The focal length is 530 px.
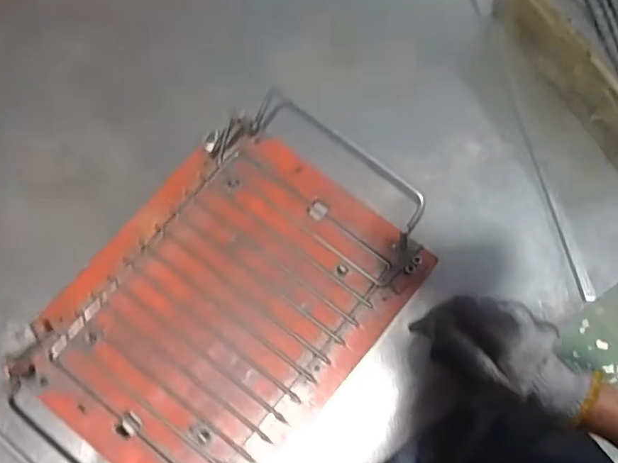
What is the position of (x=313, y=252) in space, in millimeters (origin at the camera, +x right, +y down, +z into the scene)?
(7, 22, 480)

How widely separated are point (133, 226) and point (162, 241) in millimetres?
30

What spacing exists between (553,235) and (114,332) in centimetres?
39.9

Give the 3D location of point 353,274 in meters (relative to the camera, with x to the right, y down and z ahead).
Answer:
(0.042, 0.040, 0.468)

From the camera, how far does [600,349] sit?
105.6cm

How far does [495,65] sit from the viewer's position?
525 mm

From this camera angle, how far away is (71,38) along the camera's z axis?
0.589m

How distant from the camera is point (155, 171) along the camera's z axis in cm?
53.7

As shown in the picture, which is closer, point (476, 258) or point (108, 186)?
point (476, 258)

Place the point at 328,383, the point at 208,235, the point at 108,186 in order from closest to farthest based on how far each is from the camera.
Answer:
the point at 328,383 < the point at 208,235 < the point at 108,186

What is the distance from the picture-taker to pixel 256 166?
0.515 meters

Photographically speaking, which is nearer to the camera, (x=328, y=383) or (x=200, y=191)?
(x=328, y=383)

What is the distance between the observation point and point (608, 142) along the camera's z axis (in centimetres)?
47.6

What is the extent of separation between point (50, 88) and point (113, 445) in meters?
0.349

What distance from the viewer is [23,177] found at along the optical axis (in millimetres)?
553

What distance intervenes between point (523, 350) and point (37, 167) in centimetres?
47.4

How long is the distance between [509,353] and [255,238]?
240 mm

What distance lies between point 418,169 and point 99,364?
332 millimetres

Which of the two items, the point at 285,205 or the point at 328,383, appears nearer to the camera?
the point at 328,383

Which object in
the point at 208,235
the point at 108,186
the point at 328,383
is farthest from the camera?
the point at 108,186

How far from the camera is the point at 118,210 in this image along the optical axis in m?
0.536

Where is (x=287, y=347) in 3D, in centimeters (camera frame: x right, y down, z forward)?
(-1.6, 10.1, 45.6)

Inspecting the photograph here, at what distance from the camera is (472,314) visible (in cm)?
39.4
